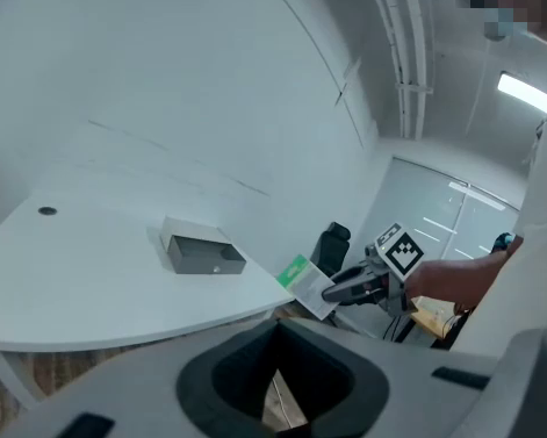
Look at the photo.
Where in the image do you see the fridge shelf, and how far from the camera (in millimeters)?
fridge shelf not found
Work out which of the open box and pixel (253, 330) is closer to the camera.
pixel (253, 330)
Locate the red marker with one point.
can't see any red marker
